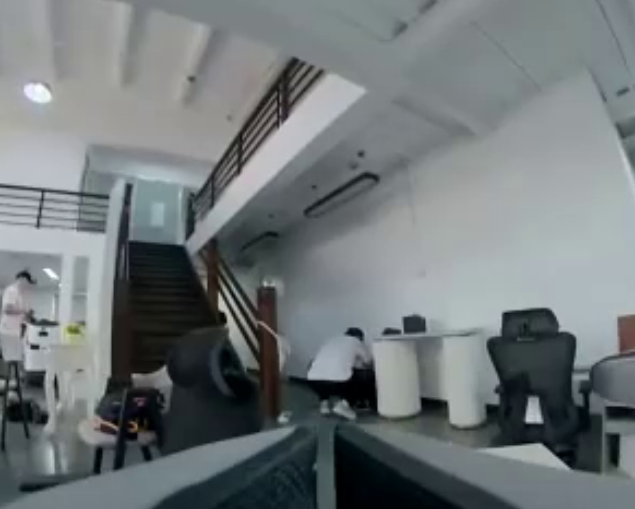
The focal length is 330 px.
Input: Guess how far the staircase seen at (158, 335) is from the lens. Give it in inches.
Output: about 151.3 in
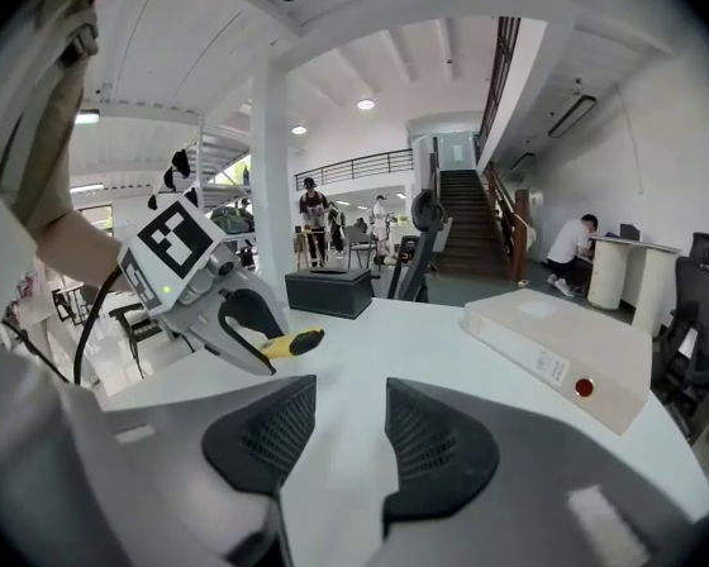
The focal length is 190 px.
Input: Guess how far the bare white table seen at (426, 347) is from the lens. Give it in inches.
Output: about 12.4 in
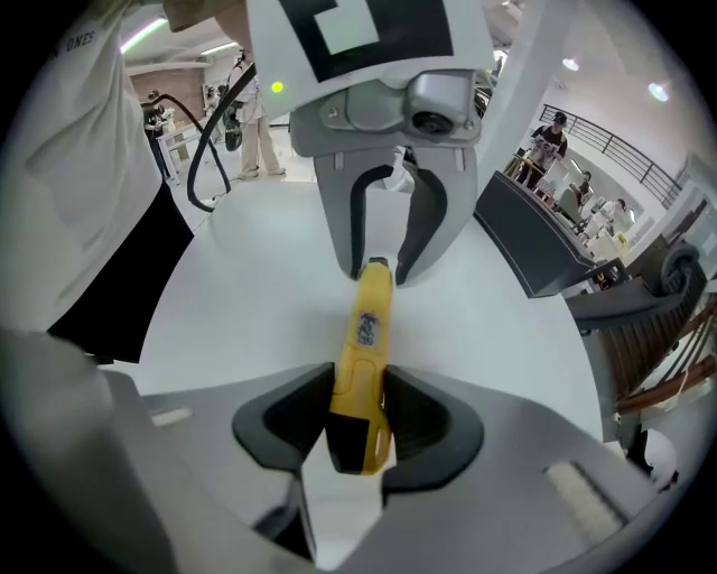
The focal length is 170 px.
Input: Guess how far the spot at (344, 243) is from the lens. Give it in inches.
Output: about 5.0 in
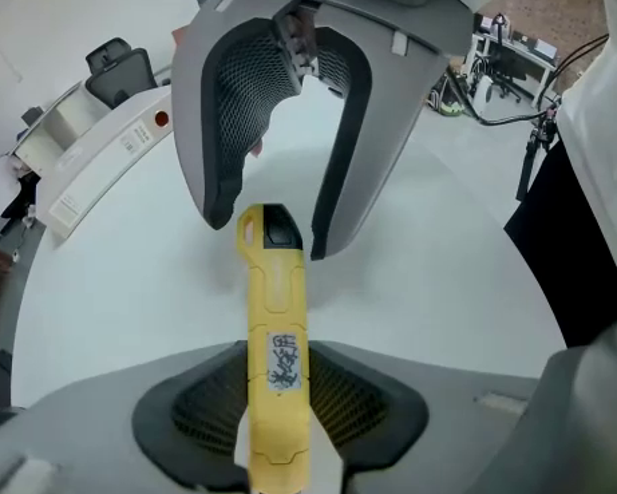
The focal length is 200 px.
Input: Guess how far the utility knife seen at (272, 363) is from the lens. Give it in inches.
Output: about 3.9 in
